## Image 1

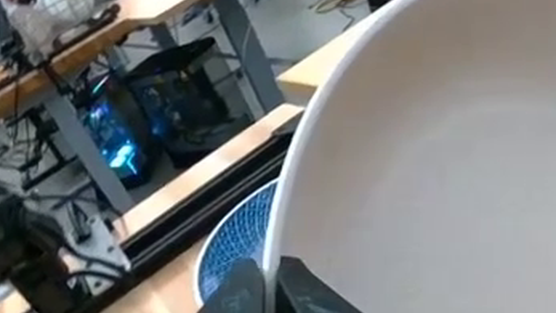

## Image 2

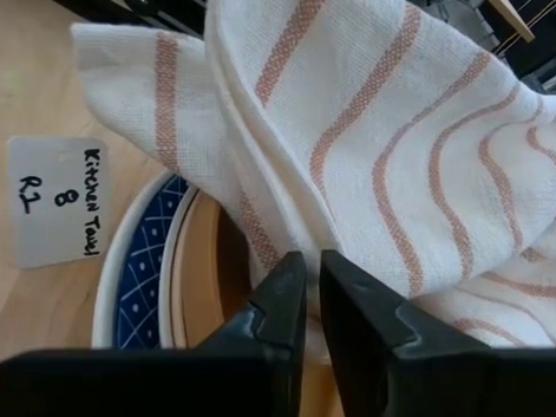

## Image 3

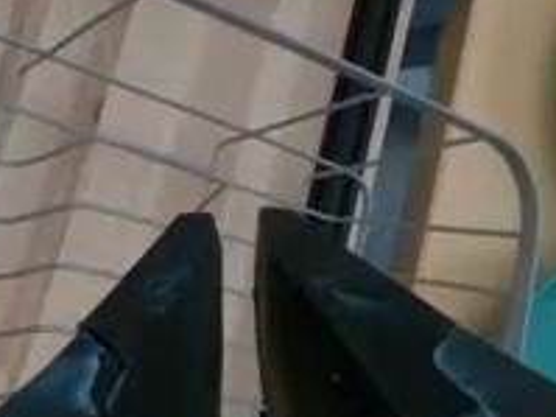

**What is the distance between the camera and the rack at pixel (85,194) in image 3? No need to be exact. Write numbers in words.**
forty-six centimetres

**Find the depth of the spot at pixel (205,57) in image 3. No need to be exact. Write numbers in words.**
fifty centimetres

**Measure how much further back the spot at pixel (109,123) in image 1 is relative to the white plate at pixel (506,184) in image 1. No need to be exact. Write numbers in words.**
two hundred forty-eight centimetres

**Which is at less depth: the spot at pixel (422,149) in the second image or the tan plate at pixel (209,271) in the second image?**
the tan plate at pixel (209,271) in the second image

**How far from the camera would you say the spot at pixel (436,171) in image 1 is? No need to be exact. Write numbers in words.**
fifteen centimetres

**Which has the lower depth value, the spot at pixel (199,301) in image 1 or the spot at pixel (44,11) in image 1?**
the spot at pixel (199,301) in image 1

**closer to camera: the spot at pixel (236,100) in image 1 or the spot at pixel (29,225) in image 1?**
the spot at pixel (29,225) in image 1

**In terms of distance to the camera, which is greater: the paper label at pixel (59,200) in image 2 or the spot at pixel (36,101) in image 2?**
the spot at pixel (36,101) in image 2

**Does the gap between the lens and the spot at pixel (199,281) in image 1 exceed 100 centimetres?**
no

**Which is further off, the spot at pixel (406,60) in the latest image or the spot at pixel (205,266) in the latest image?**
the spot at pixel (406,60) in the latest image

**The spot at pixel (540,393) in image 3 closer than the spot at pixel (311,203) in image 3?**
yes

